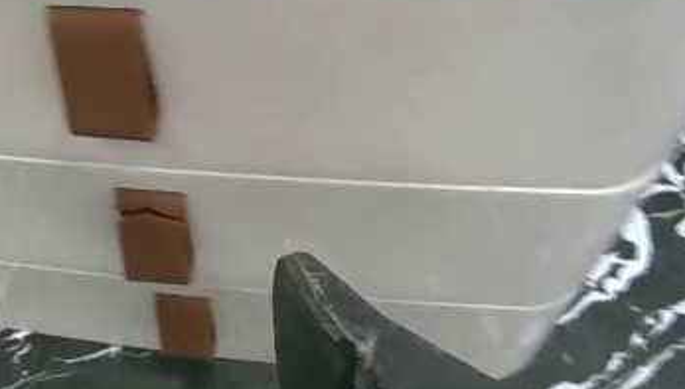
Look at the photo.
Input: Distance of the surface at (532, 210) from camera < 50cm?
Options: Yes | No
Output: Yes
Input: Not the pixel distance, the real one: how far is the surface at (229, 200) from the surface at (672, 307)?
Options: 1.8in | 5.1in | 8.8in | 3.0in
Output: 8.8in
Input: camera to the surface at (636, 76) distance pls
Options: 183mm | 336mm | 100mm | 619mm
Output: 183mm
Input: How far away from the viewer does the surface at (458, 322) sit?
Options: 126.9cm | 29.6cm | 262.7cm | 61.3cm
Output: 29.6cm
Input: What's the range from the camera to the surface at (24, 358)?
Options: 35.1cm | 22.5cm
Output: 35.1cm
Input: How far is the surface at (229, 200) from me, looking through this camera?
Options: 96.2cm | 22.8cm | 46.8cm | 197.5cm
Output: 22.8cm
